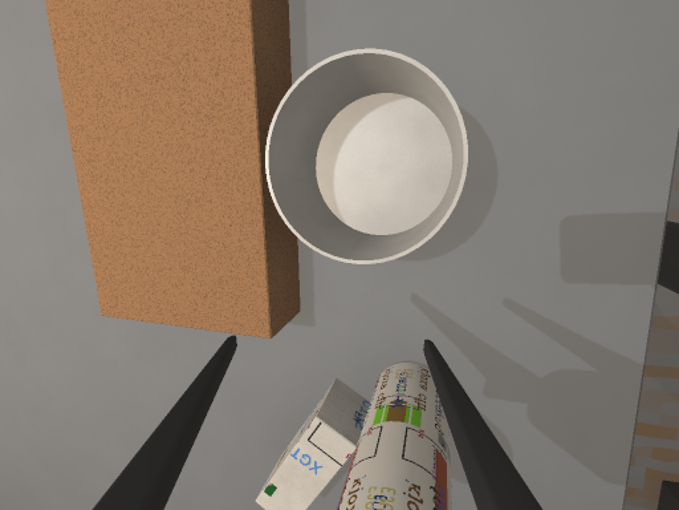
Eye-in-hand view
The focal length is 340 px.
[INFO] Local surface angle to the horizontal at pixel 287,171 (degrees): 87
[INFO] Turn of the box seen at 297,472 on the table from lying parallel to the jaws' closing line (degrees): 61
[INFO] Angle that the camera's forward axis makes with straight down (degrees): 21
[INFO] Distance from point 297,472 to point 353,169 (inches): 8.6
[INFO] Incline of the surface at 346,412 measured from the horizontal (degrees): 90
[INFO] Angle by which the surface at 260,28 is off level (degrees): 90
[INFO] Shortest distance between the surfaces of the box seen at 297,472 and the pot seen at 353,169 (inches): 4.6
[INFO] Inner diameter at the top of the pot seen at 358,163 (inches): 3.8
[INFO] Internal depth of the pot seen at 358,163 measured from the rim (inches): 2.5
